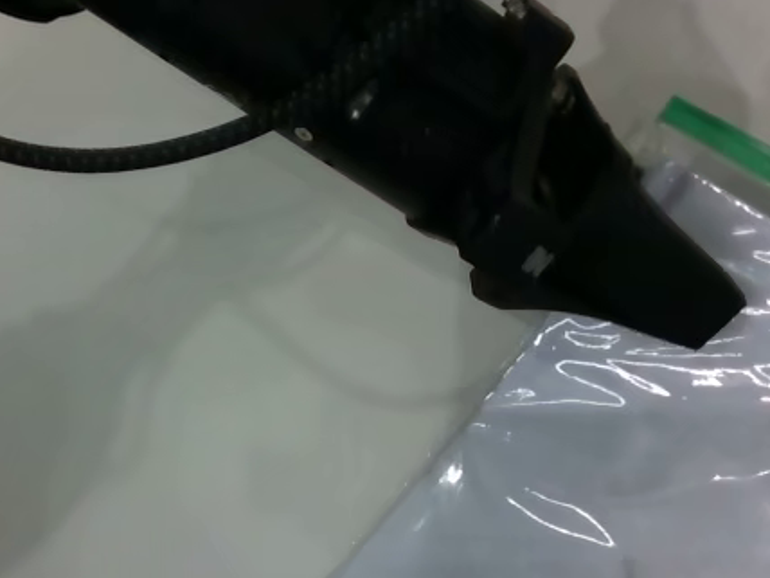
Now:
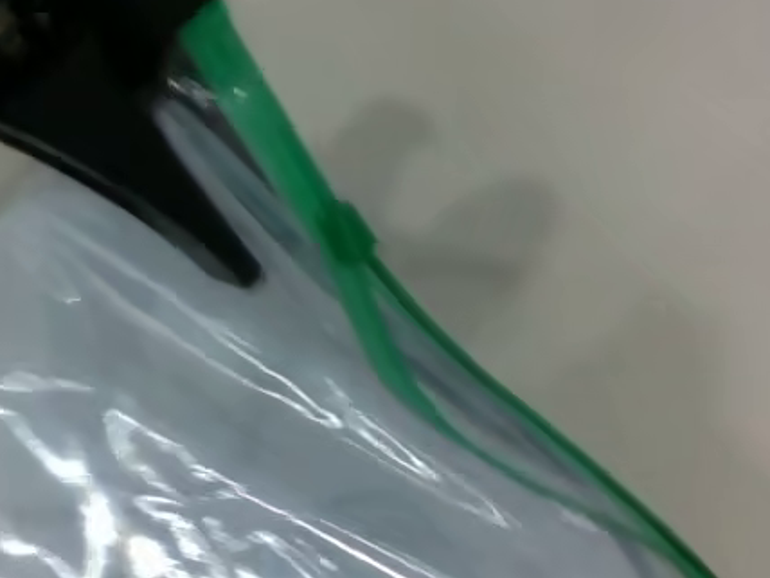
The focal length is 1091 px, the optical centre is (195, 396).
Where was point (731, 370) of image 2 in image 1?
out of view
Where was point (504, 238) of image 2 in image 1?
out of view
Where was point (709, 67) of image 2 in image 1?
out of view
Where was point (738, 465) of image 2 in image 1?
out of view
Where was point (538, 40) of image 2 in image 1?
out of view
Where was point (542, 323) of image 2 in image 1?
out of view
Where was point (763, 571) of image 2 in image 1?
out of view
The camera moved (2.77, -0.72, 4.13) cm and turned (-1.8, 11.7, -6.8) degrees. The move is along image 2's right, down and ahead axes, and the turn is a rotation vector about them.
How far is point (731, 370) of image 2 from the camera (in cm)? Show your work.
Match in image 1: out of view, so can't triangulate
Depth ≈ 30.2 cm
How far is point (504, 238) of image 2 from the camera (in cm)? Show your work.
Match in image 1: out of view, so can't triangulate
Depth ≈ 33.7 cm
